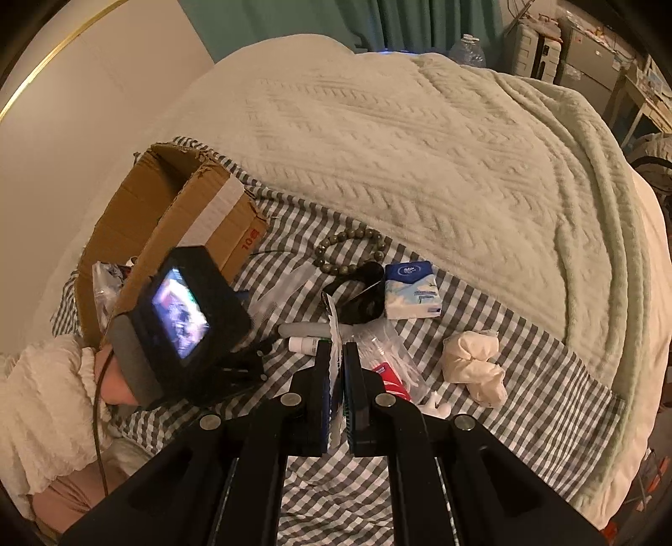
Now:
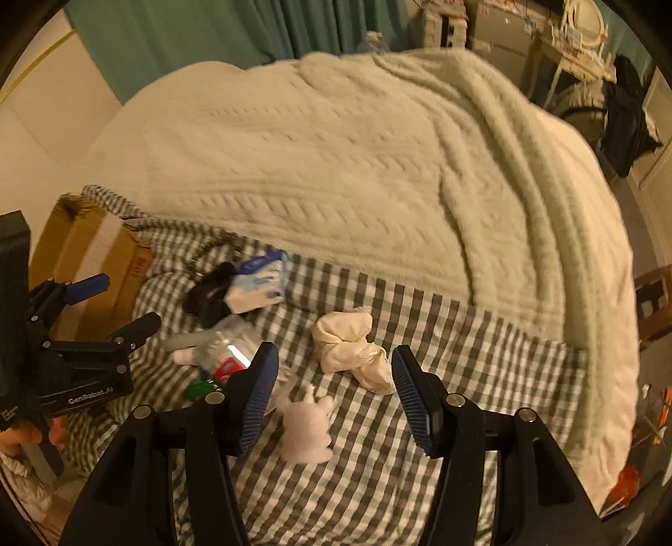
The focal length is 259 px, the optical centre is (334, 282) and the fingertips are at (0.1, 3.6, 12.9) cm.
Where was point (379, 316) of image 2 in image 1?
[500, 340]
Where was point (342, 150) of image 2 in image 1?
[478, 172]
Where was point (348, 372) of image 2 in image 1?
[464, 385]
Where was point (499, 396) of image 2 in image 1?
[561, 423]
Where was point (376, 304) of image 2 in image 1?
[501, 330]
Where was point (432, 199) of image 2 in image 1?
[550, 244]
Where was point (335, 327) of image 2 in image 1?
[471, 346]
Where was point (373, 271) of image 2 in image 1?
[505, 302]
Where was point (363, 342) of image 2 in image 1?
[489, 362]
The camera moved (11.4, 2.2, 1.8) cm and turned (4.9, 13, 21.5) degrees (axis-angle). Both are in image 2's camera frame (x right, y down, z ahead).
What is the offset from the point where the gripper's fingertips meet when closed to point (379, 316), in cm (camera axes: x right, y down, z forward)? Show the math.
In image 1: (500, 340)
Lens distortion: too large to triangulate
Estimated depth: about 24.3 cm
Right of the camera = (x - centre x) * depth / focal length = (379 - 334) * 24.3 / 259 = 4.2 cm
Down from the camera = (y - centre y) * depth / focal length = (316 - 282) * 24.3 / 259 = 3.2 cm
Offset = (right, down, depth) - fingertips = (4.2, 3.2, 24.3) - (0.1, 3.6, 12.9) = (4.1, -0.4, 11.4) cm
Between the fingers? no
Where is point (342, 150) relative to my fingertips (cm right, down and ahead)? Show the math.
In image 1: (478, 172)
Lens distortion: too large to triangulate
Estimated depth: about 29.9 cm
Right of the camera: about 0.9 cm
Down from the camera: about -16.8 cm
Offset = (right, down, depth) - fingertips = (0.9, -16.8, 29.9) - (0.1, 3.6, 12.9) = (0.8, -20.4, 17.0) cm
Between the fingers? no
